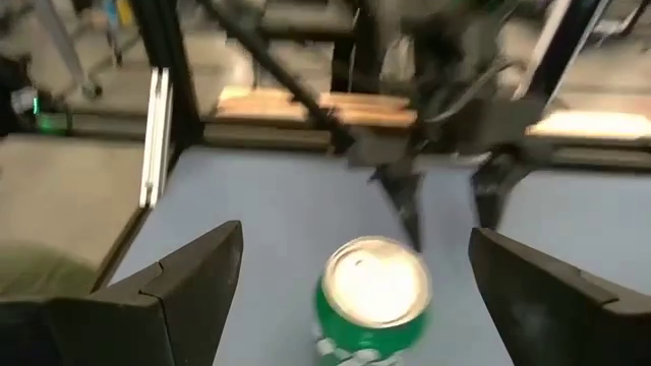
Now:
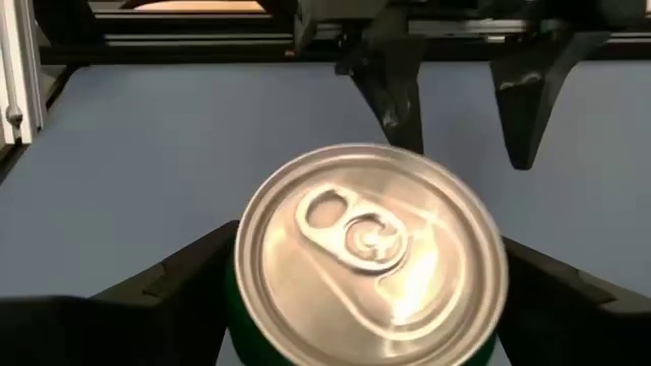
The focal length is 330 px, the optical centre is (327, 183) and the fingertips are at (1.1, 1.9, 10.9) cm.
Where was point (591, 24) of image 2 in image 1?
[524, 161]
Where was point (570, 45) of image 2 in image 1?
[511, 172]
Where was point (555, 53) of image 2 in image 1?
[503, 177]
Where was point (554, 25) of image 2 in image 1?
[502, 160]
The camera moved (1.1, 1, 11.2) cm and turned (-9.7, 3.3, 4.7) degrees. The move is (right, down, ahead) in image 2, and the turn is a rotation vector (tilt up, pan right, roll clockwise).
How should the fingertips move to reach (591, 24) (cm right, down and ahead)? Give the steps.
In image 1: (524, 161)
Lens distortion: small
Corrected for the turn = (524, 161) rotated by (9.7, -3.3, -4.7) degrees = (500, 90)
Disparity in x = 500 - 591 = -91 px
Pixels from centre = 500 - 327 = 173 px
Depth = (focal length * move right - pixels from centre * move ahead) / disparity = (330 * 1.1 - 173 * 11.2) / (-91) = (363 - 1937.6) / (-91) = -1574.6 / (-91) = 17.3 cm
Right of the camera ≈ 14.0 cm
Down from the camera ≈ -8.5 cm
From the fingertips = (right, down, depth) - fingertips = (14.0, -8.5, 17.3) - (1.1, 1.9, 10.9) = (12.9, -10.4, 6.4) cm
Between the fingers? no
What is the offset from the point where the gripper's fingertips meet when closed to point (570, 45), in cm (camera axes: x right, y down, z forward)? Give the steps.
In image 1: (511, 172)
Lens distortion: small
Corrected for the turn = (511, 172) rotated by (9.7, -3.3, -4.7) degrees = (487, 102)
Disparity in x = 487 - 570 = -83 px
Pixels from centre = 487 - 327 = 160 px
Depth = (focal length * move right - pixels from centre * move ahead) / disparity = (330 * 1.1 - 160 * 11.2) / (-83) = (363 - 1792) / (-83) = -1429 / (-83) = 17.2 cm
Right of the camera ≈ 12.8 cm
Down from the camera ≈ -7.3 cm
From the fingertips = (right, down, depth) - fingertips = (12.8, -7.3, 17.2) - (1.1, 1.9, 10.9) = (11.7, -9.2, 6.3) cm
Between the fingers? no
